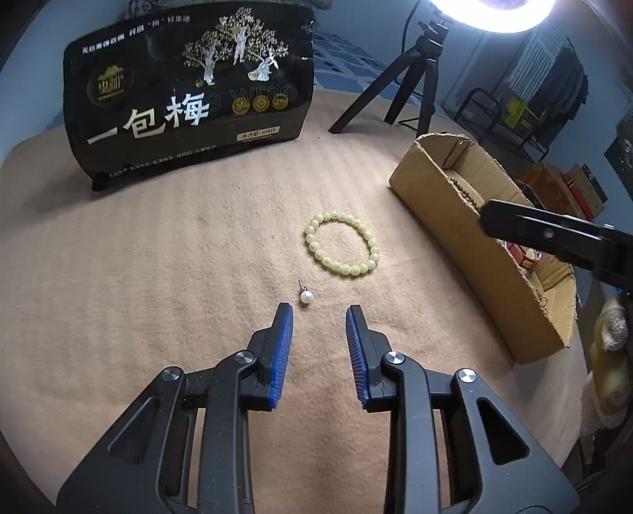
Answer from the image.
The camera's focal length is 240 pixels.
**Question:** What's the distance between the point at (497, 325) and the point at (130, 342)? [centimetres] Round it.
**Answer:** about 31 cm

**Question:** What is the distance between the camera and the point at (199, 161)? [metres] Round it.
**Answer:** about 0.21 m

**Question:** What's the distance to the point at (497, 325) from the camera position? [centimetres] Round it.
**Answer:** about 19 cm

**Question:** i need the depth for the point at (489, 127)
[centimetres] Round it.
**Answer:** about 127 cm

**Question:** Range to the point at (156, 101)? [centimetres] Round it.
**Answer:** about 14 cm

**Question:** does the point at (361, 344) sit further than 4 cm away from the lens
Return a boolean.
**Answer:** true

